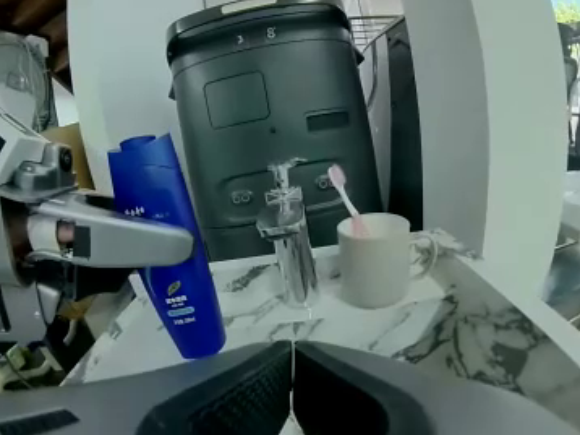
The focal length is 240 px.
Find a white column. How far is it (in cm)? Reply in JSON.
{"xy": [456, 59], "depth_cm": 32.3}
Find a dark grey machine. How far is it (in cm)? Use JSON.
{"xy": [261, 107], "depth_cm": 58.3}
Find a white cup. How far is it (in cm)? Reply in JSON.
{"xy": [379, 257], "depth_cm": 25.0}
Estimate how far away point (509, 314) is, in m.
0.18
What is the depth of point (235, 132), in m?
0.60
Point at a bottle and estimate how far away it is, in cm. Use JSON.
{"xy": [191, 297], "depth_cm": 16.5}
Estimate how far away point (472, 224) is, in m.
0.39
